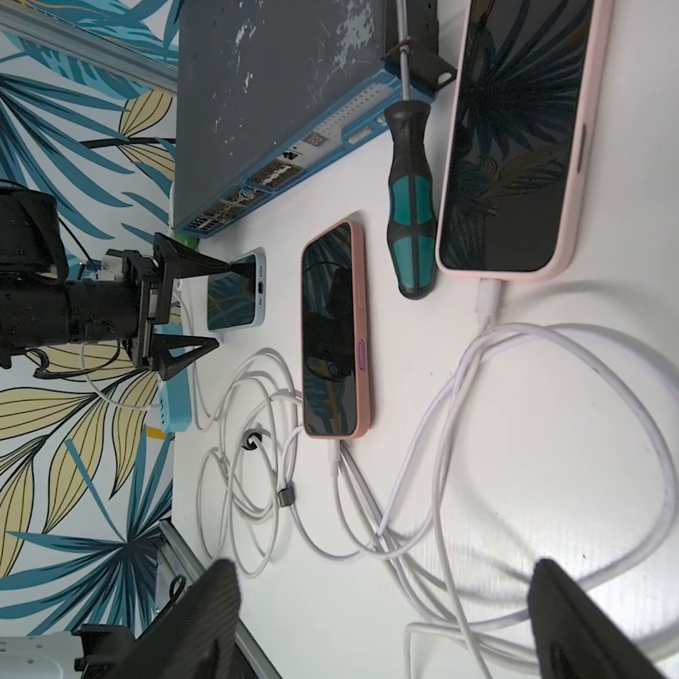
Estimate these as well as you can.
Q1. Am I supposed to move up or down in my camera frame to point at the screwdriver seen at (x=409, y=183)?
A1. up

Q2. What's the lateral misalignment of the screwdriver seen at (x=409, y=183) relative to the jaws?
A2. 13 mm right

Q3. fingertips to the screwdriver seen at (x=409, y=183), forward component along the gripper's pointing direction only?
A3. 177 mm

